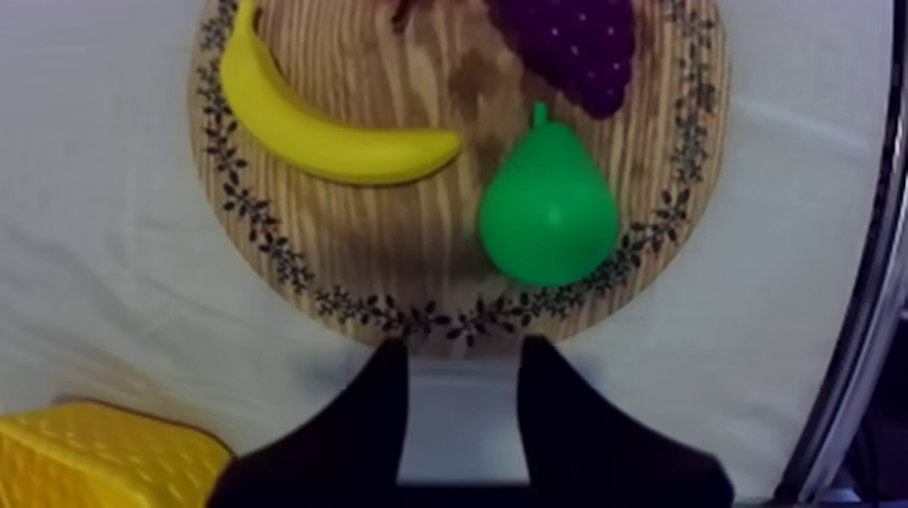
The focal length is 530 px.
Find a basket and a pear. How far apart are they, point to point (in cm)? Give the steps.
Basket: at (95, 453), depth ≈ 27.0 cm
Pear: at (547, 208), depth ≈ 24.7 cm
Difference across the image ≈ 32.4 cm
Depth difference = 27.0 − 24.7 = 2.3 cm
Straight-line distance = √(difference across the image² + depth difference²) = √(32.4² + 2.3²) = 32.5 cm
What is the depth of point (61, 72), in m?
0.313
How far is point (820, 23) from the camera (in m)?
0.252
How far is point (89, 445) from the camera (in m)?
0.278
